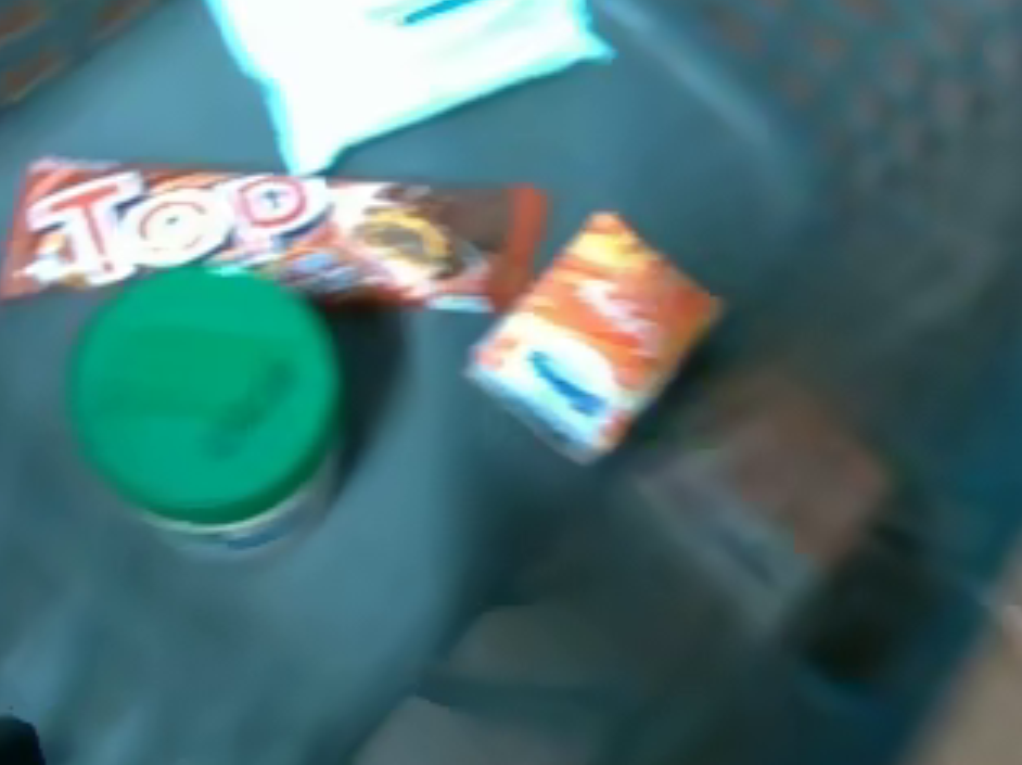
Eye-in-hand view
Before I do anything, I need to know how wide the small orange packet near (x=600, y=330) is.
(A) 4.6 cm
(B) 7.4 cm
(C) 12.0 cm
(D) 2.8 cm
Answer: (B) 7.4 cm
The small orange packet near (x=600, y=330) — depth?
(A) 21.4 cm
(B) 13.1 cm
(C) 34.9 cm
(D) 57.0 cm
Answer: (C) 34.9 cm
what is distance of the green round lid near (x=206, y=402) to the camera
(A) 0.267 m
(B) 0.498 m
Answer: (A) 0.267 m
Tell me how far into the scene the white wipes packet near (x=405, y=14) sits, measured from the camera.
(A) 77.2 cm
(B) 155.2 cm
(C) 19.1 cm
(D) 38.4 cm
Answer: (D) 38.4 cm
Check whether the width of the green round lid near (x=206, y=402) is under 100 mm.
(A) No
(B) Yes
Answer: (B) Yes
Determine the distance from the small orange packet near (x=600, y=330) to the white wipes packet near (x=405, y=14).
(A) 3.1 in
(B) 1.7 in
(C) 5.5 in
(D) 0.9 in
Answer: (C) 5.5 in
